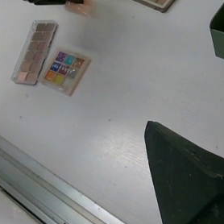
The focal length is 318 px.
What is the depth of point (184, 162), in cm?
9.8
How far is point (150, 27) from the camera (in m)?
0.497
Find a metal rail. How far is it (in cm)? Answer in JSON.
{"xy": [42, 179], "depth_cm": 47.2}
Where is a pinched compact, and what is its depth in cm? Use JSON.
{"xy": [81, 6], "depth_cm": 56.4}
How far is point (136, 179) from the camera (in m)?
0.410
